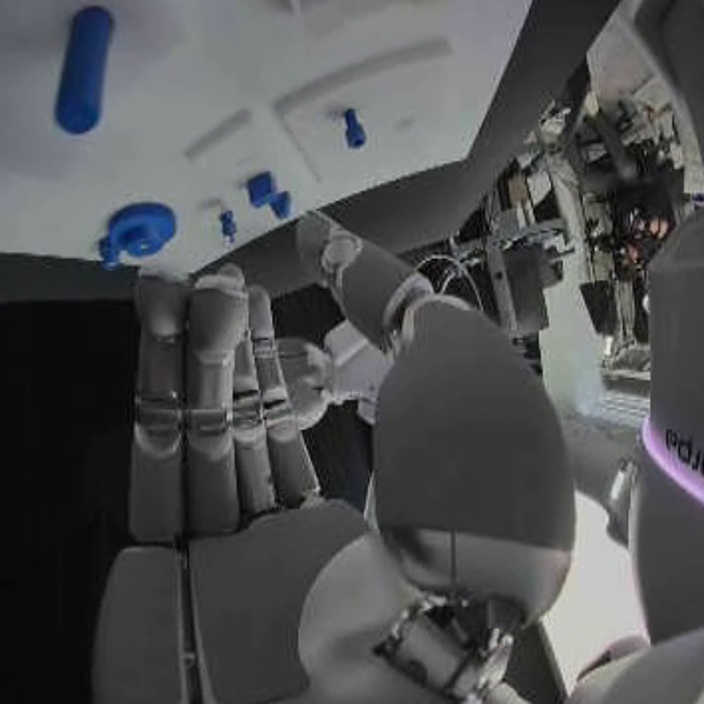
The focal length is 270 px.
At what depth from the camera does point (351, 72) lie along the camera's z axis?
122 mm

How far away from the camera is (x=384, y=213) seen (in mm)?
382

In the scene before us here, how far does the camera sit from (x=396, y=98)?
14.9 cm

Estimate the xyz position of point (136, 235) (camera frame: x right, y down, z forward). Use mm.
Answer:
(-177, -78, 166)

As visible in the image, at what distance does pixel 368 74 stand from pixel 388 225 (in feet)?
1.051

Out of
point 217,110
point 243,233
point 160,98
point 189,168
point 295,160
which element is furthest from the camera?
point 243,233

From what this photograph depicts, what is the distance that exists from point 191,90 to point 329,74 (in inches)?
3.01

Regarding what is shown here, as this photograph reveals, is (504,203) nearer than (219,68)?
No

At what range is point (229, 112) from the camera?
12.0 centimetres

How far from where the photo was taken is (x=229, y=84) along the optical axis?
10.3 cm

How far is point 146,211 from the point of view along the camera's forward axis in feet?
0.511

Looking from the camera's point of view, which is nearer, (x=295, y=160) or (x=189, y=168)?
(x=189, y=168)

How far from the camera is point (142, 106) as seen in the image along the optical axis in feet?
0.281

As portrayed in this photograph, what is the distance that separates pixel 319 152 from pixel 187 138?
0.100 metres

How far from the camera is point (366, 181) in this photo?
10.35 inches

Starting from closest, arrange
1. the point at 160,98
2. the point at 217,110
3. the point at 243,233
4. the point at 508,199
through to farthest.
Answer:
the point at 160,98 → the point at 217,110 → the point at 243,233 → the point at 508,199

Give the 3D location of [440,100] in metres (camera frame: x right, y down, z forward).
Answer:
(0.070, -0.149, 0.160)

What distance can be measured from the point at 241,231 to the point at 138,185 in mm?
149

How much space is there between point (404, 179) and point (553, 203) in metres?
1.404

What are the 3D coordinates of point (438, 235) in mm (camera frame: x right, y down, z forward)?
(209, -220, 596)

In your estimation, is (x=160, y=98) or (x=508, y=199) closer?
(x=160, y=98)

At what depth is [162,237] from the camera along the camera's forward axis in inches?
7.31
